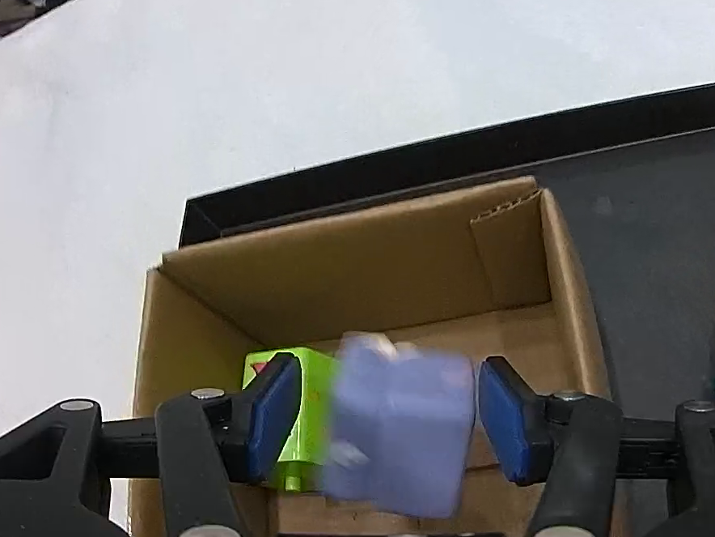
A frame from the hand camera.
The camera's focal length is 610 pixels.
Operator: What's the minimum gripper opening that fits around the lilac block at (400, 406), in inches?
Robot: 1.5 in or so.
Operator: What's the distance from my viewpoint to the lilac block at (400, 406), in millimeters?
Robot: Around 161 mm.
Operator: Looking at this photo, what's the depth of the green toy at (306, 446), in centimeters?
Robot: Its depth is about 19.2 cm.
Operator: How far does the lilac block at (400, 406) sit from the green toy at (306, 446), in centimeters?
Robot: About 5.0 cm.
